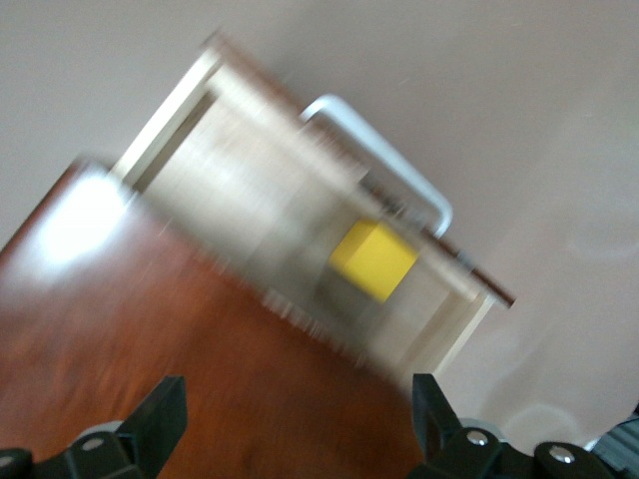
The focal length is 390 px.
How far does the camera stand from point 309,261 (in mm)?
380

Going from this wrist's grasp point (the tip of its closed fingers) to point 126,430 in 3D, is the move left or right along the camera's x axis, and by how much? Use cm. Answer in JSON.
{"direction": "left", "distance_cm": 4.9}

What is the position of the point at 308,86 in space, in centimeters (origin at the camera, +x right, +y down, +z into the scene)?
(-1.7, -18.2, 44.6)

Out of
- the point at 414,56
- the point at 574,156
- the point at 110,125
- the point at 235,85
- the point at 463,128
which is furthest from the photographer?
the point at 574,156

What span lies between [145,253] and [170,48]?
27.3 cm

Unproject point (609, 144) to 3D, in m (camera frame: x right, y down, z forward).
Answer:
(0.421, -0.146, 0.562)

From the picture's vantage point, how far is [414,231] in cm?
32.3

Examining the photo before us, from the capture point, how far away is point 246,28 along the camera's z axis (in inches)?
16.50

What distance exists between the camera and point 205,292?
0.841ft

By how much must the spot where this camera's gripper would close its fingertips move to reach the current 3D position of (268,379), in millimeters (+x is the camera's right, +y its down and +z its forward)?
(-29, 35, 113)

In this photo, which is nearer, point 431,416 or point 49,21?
point 431,416

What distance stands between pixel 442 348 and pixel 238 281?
228 mm

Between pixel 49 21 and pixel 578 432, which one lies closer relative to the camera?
pixel 49 21

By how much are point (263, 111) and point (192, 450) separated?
25.4 centimetres

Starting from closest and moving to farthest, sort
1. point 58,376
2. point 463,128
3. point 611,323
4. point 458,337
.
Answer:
1. point 58,376
2. point 458,337
3. point 463,128
4. point 611,323

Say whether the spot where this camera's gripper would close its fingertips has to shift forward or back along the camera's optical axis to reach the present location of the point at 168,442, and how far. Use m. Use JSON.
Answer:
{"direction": "back", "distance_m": 0.029}

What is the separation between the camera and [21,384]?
237 millimetres

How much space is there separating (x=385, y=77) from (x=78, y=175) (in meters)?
0.362

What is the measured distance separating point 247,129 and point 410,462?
31.2cm

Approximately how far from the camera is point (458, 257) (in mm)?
337

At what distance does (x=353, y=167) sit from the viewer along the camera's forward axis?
0.305 m

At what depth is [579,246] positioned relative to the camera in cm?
58.3

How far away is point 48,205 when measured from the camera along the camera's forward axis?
22.5cm

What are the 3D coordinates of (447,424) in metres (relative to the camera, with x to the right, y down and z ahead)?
(0.037, 0.054, 0.115)

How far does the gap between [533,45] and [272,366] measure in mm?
521

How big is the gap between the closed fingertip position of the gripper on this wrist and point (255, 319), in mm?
110
